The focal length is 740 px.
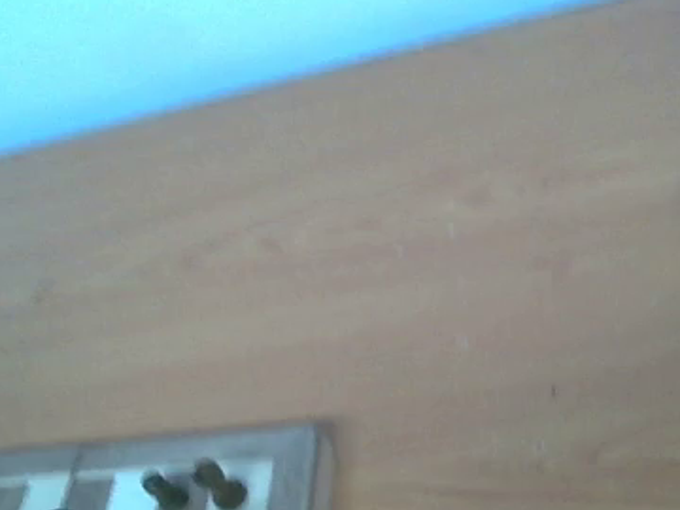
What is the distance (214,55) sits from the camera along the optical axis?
2.223 ft

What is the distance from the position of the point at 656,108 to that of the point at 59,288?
1.468ft

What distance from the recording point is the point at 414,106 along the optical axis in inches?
22.43

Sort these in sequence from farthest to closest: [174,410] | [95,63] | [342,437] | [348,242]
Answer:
1. [95,63]
2. [348,242]
3. [174,410]
4. [342,437]

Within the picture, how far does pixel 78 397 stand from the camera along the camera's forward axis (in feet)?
1.607

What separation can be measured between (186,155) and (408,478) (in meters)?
0.366

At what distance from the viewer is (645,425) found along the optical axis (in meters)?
0.343

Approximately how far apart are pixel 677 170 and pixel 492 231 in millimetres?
118

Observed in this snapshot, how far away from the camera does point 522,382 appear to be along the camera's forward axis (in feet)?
1.256

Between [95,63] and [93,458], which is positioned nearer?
[93,458]

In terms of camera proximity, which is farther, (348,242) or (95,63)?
(95,63)

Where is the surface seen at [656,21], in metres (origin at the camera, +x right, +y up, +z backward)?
(0.234, 0.172, -0.540)

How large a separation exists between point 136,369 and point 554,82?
35.3 cm

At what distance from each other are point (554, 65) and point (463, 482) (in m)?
0.330

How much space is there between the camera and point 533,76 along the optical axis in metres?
0.545

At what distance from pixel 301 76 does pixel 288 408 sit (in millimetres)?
332

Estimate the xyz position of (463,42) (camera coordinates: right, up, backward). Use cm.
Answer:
(10.1, 17.1, -60.4)

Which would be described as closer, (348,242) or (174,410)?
(174,410)

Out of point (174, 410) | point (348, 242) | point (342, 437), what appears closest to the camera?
point (342, 437)

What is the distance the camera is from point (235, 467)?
1.248 ft

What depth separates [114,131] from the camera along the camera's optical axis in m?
0.699

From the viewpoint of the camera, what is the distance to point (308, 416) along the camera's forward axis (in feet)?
1.364

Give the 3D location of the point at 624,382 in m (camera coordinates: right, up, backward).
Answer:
(0.144, -0.065, -0.362)
